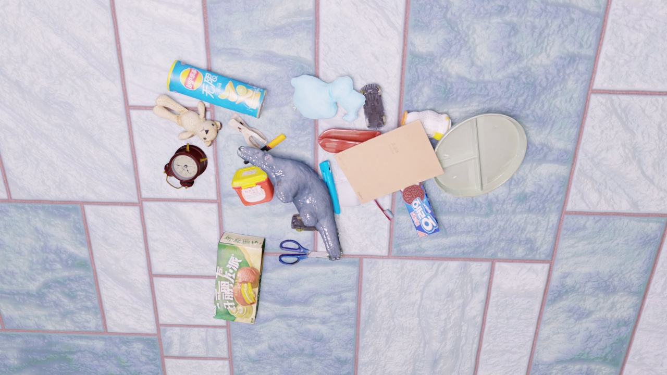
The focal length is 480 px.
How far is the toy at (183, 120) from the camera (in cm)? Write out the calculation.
Edge pixels: (152, 110), (221, 127)
Real span parallel to the image plane ~ 16.4 cm
Span in pixels = sqrt((221 - 152)**2 + (127 - 110)**2) = 71 px
Depth = focal length * real span / span in pixels = 480 * 16.4 / 71 = 110.9 cm
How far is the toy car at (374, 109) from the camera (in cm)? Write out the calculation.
Edge pixels: (369, 83), (377, 129)
Real span parallel to the image plane ~ 10.7 cm
Span in pixels = sqrt((377 - 369)**2 + (129 - 83)**2) = 47 px
Depth = focal length * real span / span in pixels = 480 * 10.7 / 47 = 109.3 cm
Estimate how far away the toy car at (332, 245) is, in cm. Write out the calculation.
Edge pixels: (329, 233), (336, 260)
Real span parallel to the image plane ~ 7.1 cm
Span in pixels = sqrt((336 - 329)**2 + (260 - 233)**2) = 28 px
Depth = focal length * real span / span in pixels = 480 * 7.1 / 28 = 121.7 cm
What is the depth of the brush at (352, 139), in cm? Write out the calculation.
Edge pixels: (320, 134), (381, 134)
Real span parallel to the image plane ~ 14.2 cm
Span in pixels = 381 - 320 = 61 px
Depth = focal length * real span / span in pixels = 480 * 14.2 / 61 = 111.7 cm
